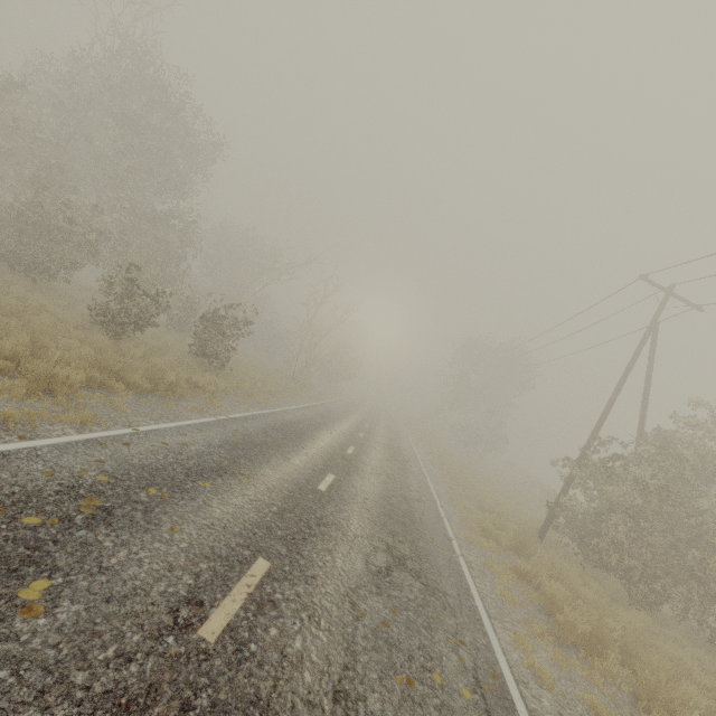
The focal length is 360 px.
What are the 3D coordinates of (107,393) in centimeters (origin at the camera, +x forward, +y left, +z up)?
(855, 597, -84)

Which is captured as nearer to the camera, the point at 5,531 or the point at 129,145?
the point at 5,531

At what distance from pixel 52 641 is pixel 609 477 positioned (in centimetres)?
1489

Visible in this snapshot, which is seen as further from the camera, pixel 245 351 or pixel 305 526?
pixel 245 351

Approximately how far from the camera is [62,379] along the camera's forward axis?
23.2 ft

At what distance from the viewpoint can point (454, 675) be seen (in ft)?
14.3

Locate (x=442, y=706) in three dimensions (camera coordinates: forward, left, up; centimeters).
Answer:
(377, -89, -367)

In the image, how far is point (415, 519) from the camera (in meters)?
9.45

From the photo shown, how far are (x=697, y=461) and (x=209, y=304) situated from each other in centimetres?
1913

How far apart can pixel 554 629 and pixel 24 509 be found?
887 centimetres

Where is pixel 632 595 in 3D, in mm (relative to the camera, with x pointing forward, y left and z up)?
(11273, -8649, -7486)

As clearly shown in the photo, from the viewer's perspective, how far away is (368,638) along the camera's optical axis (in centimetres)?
419

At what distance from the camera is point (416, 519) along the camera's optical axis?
9492 mm

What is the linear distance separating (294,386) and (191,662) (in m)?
23.2

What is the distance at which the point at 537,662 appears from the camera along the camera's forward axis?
19.0 ft

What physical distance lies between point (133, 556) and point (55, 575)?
0.70m

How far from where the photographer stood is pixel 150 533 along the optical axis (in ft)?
13.7

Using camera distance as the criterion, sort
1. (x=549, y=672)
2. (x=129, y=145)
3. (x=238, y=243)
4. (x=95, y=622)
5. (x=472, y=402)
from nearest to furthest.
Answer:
(x=95, y=622), (x=549, y=672), (x=129, y=145), (x=238, y=243), (x=472, y=402)

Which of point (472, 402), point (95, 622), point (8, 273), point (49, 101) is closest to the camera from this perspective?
point (95, 622)

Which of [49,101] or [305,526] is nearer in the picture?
[305,526]

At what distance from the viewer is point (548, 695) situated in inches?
205

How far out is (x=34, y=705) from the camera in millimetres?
2201
